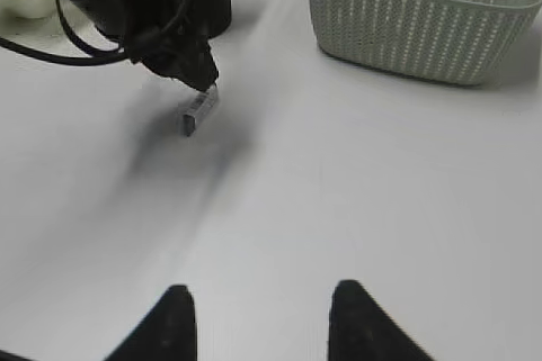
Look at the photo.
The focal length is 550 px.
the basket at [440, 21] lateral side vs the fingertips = Right.
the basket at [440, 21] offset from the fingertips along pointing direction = 15 inches.
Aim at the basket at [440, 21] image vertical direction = Up.
